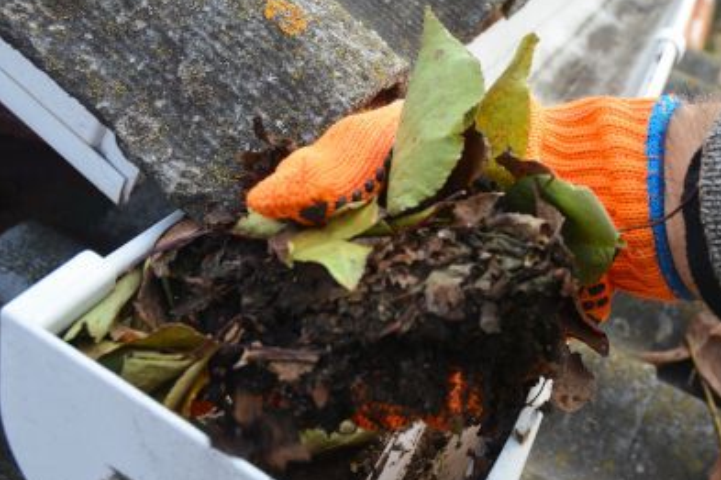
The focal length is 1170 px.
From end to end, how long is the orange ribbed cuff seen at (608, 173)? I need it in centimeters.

9.1 cm.

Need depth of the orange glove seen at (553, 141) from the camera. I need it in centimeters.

50.0 cm.

